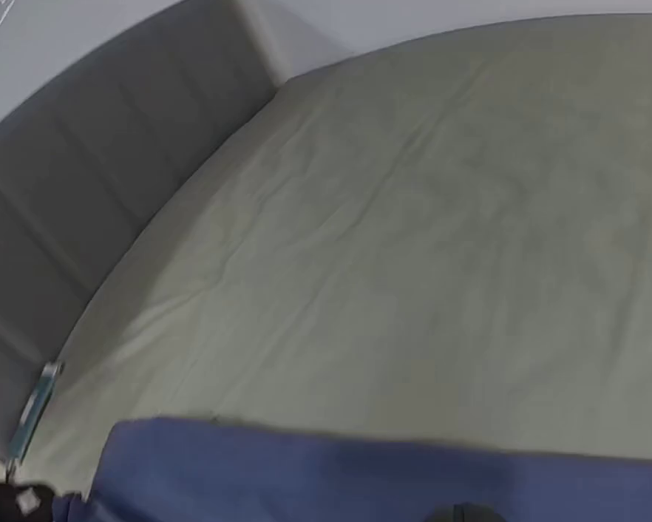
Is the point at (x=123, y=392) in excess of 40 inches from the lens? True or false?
false
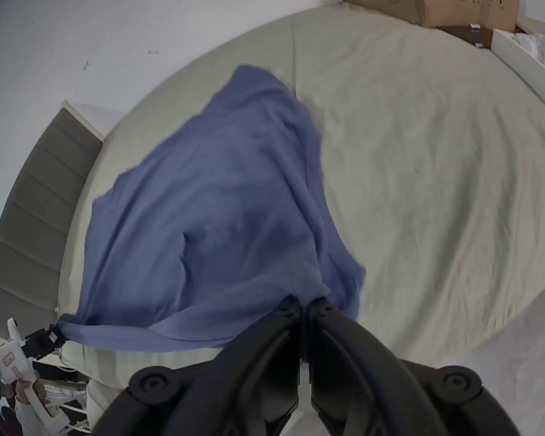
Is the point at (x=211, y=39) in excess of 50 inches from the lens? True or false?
false
